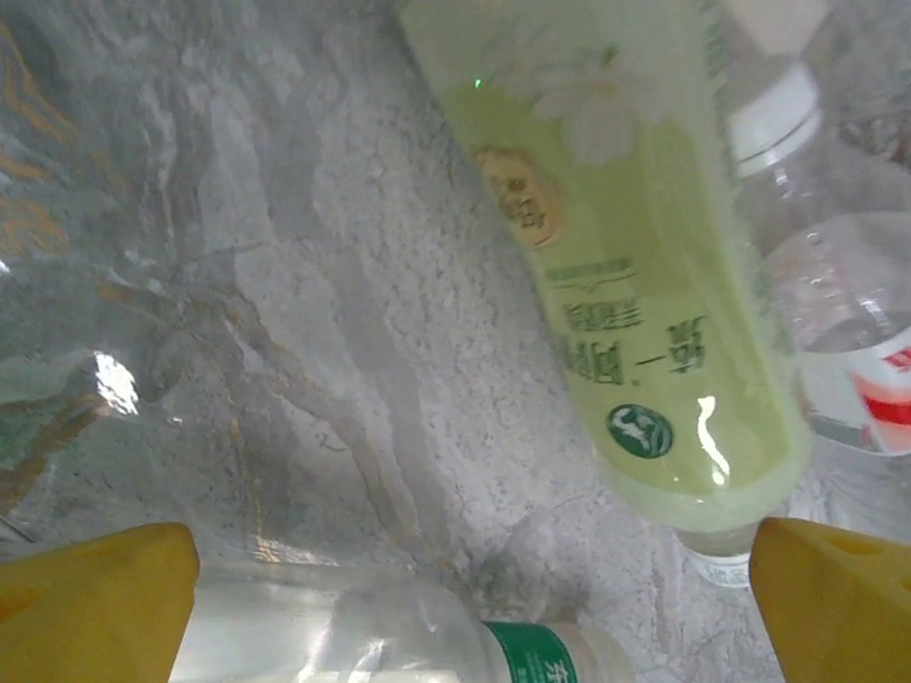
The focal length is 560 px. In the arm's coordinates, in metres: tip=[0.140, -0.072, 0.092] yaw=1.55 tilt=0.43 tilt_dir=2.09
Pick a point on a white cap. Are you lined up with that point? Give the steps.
White cap: pixel (776, 117)
Going straight down, the gripper lands at: (370, 400)
Offset right in the image ≈ 0.093 m
Offset up in the image ≈ 0.077 m
Image right, in the arm's axes = (cos(yaw), sin(yaw)) = (cos(1.55), sin(1.55)) = (0.021, 1.000)
Image up, in the arm's axes = (-sin(yaw), cos(yaw)) = (-1.000, 0.021)
Move = offset right * image right + offset up * image up = 0.093 * (0.021, 1.000) + 0.077 * (-1.000, 0.021) = (-0.075, 0.095) m
Target = tip + move = (0.140, -0.072) + (-0.075, 0.095) = (0.065, 0.023) m
Length of the move = sqrt((-0.075)^2 + 0.095^2) = 0.121 m
Lined up (within 0.02 m)? 0.121 >= 0.02, so no
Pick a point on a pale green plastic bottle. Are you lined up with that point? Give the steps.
Pale green plastic bottle: pixel (693, 366)
Going straight down, the gripper lands at: (370, 400)
Offset right in the image ≈ 0.066 m
Offset up in the image ≈ 0.018 m
Image right, in the arm's axes = (cos(yaw), sin(yaw)) = (cos(1.55), sin(1.55)) = (0.021, 1.000)
Image up, in the arm's axes = (-sin(yaw), cos(yaw)) = (-1.000, 0.021)
Move = offset right * image right + offset up * image up = 0.066 * (0.021, 1.000) + 0.018 * (-1.000, 0.021) = (-0.017, 0.066) m
Target = tip + move = (0.140, -0.072) + (-0.017, 0.066) = (0.123, -0.006) m
Length of the move = sqrt((-0.017)^2 + 0.066^2) = 0.068 m
Lined up (within 0.02 m)? 0.068 >= 0.02, so no
